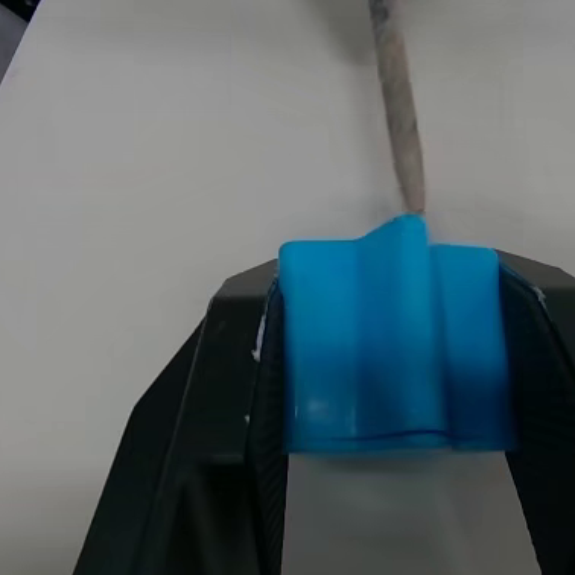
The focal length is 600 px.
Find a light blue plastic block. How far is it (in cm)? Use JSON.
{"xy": [394, 333], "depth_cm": 7.6}
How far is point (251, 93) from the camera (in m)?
0.12
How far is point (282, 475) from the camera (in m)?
0.07
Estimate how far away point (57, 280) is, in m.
0.10
